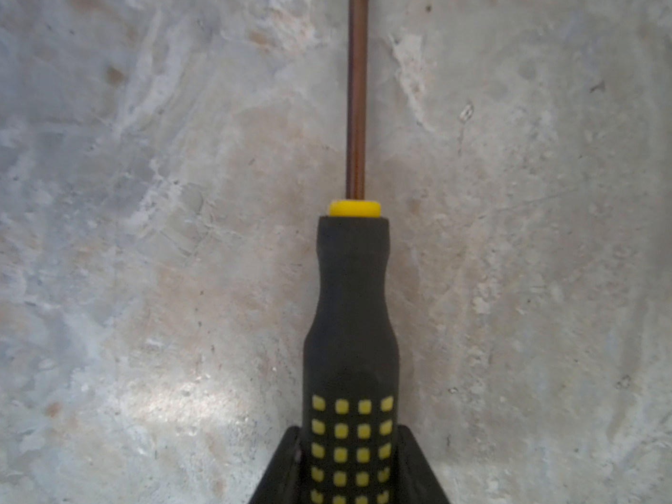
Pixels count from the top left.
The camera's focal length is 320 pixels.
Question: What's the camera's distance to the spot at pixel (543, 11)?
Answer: 8.5 centimetres

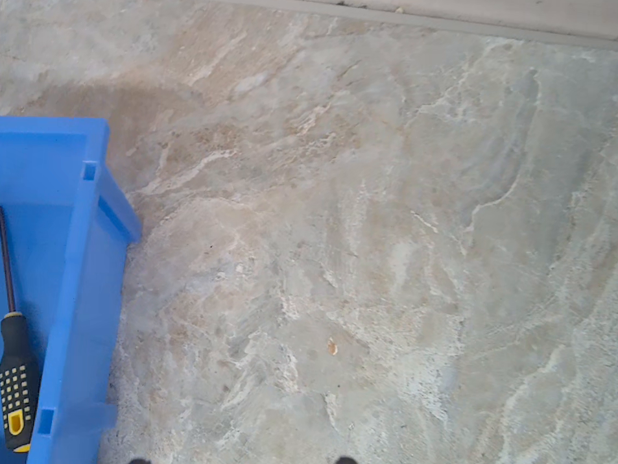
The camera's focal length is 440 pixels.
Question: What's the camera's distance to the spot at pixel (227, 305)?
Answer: 34.6 centimetres

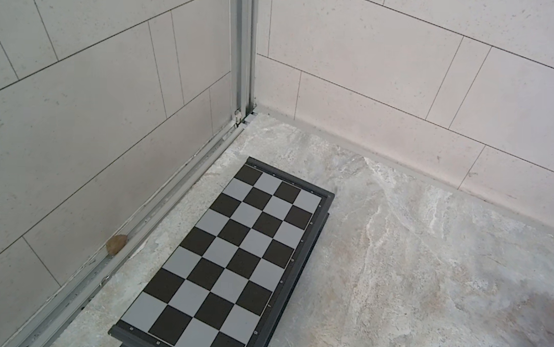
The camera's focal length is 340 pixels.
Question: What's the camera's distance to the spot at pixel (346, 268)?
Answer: 38.6 centimetres

